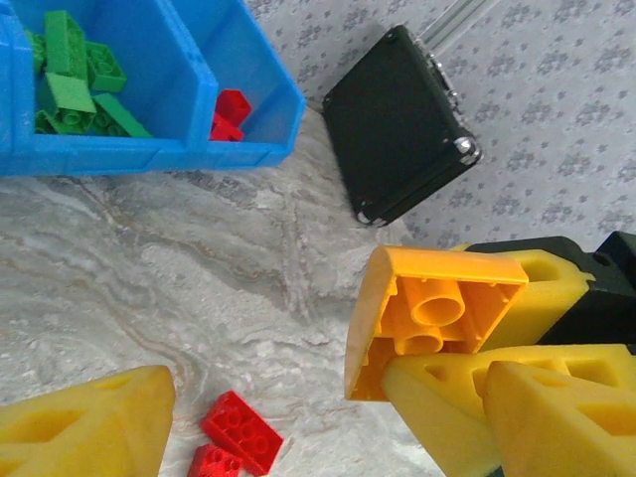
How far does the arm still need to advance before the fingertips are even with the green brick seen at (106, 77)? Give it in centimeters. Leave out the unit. 35.4
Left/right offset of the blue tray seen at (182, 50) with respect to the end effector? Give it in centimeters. left 13.5
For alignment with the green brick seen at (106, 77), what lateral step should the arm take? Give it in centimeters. left 22.5
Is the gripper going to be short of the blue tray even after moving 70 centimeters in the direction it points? no
